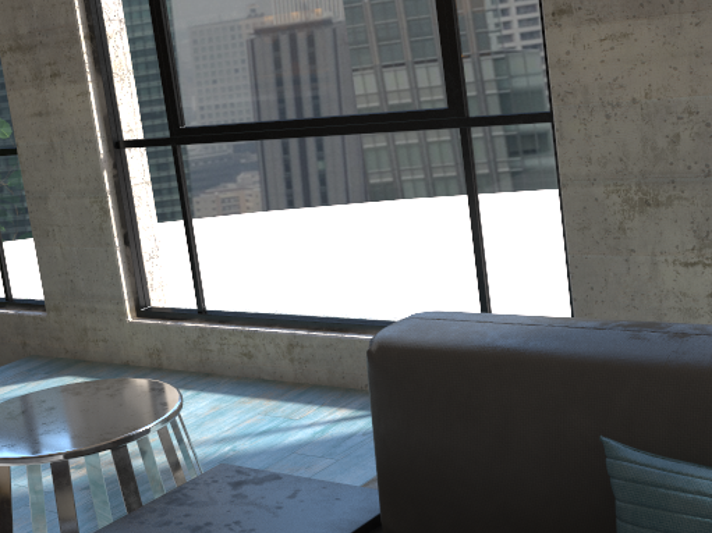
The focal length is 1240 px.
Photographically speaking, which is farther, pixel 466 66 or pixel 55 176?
pixel 55 176

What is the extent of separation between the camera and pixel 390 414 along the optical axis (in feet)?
6.07

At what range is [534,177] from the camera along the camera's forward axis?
11.3ft

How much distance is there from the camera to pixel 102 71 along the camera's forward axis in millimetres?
4307

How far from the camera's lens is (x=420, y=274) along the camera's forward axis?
3.74 meters

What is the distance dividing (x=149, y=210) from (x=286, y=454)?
4.32 feet

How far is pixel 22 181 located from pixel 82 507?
1814mm

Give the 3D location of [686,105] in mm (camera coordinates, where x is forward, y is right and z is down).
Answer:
(3064, 800, -394)

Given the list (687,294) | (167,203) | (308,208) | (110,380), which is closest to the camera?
(110,380)

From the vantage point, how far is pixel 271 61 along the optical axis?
12.7 ft

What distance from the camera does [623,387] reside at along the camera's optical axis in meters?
1.63

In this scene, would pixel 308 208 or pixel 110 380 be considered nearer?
pixel 110 380

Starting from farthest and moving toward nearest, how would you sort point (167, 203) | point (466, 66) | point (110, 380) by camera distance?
point (167, 203) → point (466, 66) → point (110, 380)

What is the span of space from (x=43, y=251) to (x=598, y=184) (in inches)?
90.9

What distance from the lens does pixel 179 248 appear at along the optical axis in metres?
4.33

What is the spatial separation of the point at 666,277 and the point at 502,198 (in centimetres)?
53

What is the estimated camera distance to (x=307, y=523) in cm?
195

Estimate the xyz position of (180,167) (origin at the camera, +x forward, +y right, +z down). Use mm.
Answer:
(4216, -604, -341)

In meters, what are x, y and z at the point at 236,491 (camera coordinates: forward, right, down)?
(2.12, -0.21, 0.39)

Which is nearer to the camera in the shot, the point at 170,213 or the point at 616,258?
the point at 616,258

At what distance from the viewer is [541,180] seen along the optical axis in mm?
3426

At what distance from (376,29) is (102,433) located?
1780 millimetres

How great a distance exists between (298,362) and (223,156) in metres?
0.73
